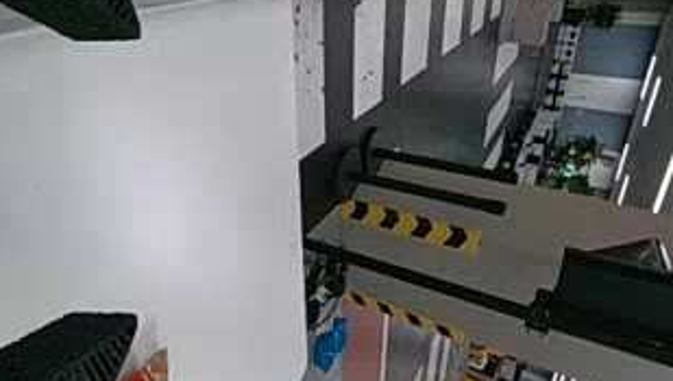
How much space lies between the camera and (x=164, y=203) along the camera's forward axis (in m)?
0.483

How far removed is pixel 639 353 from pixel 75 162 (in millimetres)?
1691

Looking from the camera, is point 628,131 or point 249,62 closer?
point 249,62

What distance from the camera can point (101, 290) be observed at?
436 millimetres

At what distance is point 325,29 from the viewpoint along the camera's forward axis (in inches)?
85.87

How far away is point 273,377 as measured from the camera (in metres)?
0.812

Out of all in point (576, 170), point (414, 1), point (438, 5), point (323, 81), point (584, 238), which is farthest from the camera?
point (576, 170)

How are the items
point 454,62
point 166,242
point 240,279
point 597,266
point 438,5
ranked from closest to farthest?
point 166,242 → point 240,279 → point 597,266 → point 438,5 → point 454,62

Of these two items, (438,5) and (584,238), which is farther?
(438,5)

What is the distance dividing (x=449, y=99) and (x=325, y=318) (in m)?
2.654

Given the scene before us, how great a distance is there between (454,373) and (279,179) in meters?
10.029

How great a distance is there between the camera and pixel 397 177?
3.323m

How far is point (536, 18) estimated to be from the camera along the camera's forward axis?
6074 mm

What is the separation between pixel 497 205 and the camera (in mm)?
2372

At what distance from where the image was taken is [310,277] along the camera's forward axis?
2.611 meters

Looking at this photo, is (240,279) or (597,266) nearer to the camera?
(240,279)

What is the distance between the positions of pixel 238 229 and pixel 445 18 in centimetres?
369.7

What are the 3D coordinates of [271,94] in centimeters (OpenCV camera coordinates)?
(-8.6, -12.5, 60.8)

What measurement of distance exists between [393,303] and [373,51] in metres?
1.517

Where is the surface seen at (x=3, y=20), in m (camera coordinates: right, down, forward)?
(-0.220, -0.112, 0.297)

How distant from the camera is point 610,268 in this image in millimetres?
1577

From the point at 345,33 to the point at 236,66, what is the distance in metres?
1.950

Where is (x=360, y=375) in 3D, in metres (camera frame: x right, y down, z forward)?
(0.194, 1.545, 3.991)
